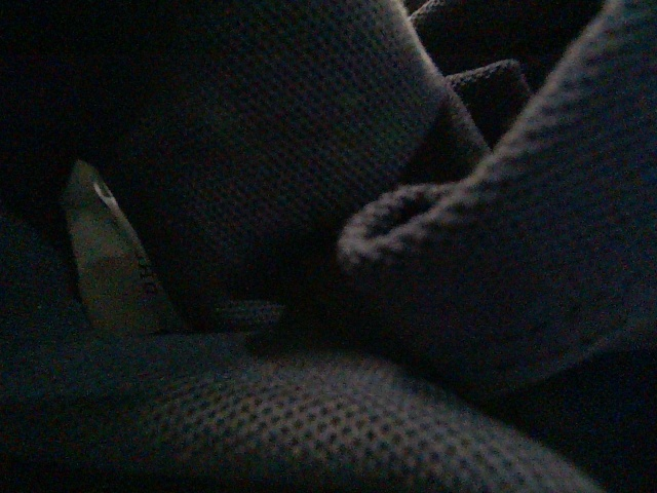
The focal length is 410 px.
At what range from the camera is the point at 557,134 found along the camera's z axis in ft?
0.234

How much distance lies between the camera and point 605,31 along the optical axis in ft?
0.229

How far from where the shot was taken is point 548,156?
0.071 meters

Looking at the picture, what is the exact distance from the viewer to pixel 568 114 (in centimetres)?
7.1
